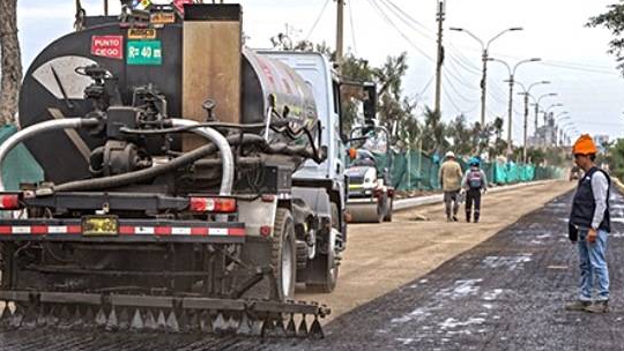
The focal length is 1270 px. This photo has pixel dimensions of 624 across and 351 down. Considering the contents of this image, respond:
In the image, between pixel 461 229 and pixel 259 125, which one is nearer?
pixel 259 125

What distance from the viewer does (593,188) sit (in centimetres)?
1367

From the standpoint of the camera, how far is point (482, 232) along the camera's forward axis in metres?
29.1

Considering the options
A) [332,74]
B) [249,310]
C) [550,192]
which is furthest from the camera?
[550,192]

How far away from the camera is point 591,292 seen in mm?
13793

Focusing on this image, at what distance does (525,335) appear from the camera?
38.2 ft

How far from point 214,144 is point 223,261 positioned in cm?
107

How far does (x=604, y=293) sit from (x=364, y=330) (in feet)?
10.6

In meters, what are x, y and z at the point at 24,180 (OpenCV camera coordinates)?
(-3.86, 0.07, 17.10)

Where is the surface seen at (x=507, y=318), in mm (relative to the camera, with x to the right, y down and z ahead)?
(1995, 1453, 12959)

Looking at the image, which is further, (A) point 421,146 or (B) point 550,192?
(B) point 550,192

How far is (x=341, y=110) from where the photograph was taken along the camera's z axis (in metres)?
17.4

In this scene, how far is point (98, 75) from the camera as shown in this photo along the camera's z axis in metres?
11.9

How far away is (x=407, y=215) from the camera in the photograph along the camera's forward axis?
125ft

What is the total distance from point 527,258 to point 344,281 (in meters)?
5.21

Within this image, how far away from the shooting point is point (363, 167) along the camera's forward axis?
3290cm

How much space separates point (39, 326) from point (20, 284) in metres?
0.91

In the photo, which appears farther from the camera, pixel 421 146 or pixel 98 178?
pixel 421 146

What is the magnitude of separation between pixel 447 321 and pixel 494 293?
9.57 feet

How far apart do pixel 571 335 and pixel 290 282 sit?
286cm

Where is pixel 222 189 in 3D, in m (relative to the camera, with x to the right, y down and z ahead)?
(-0.80, 0.13, 11.32)

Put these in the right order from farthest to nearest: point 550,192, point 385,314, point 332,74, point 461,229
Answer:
point 550,192 > point 461,229 > point 332,74 > point 385,314

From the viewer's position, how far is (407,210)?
4175 centimetres
